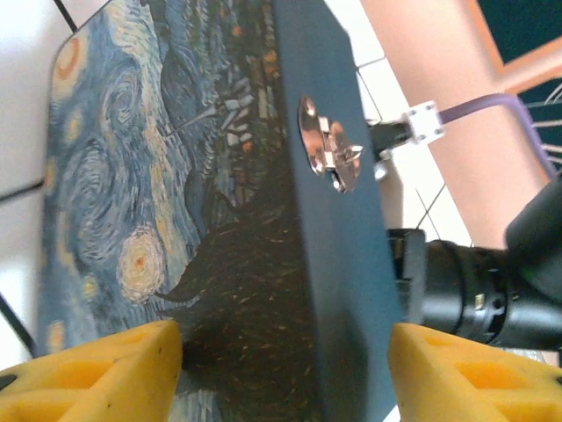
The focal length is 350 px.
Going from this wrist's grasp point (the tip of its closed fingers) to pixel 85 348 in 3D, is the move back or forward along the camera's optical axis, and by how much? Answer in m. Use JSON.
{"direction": "back", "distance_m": 0.019}

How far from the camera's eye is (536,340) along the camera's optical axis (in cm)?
17.8

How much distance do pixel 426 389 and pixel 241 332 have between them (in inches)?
1.72

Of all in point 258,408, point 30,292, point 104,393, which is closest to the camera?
point 104,393

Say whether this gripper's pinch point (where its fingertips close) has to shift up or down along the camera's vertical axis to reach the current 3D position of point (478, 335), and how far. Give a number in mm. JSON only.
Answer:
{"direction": "down", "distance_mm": 29}

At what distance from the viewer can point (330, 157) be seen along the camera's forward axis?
4.06 inches

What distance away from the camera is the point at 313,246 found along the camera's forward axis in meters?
0.084

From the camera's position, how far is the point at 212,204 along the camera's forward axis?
0.322 feet

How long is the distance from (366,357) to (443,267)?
0.339 feet

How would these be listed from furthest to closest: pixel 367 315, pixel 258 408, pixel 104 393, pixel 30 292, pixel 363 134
pixel 30 292 → pixel 363 134 → pixel 367 315 → pixel 258 408 → pixel 104 393

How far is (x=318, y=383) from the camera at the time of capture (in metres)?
0.075

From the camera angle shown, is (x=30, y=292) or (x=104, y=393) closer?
(x=104, y=393)

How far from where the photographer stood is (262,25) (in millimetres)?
96

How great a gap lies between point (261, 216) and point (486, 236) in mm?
565

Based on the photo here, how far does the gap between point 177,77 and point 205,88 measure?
0.015 metres

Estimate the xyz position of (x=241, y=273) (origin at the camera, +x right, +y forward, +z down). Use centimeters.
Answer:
(-1.0, 8.9, 1.6)

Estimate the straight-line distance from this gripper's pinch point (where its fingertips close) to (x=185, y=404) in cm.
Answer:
3.3

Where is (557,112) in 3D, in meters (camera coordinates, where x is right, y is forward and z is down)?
(0.360, 0.446, -0.131)

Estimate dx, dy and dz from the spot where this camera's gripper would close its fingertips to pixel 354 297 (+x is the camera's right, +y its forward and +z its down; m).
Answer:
(0.020, 0.003, -0.011)

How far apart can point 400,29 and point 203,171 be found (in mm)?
501

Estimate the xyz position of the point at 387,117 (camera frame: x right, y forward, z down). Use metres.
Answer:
(0.135, 0.433, -0.119)

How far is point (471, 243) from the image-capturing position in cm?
52.3

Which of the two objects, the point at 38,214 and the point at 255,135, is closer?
the point at 255,135

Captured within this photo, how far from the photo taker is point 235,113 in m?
0.097

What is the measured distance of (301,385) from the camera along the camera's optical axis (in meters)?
0.077
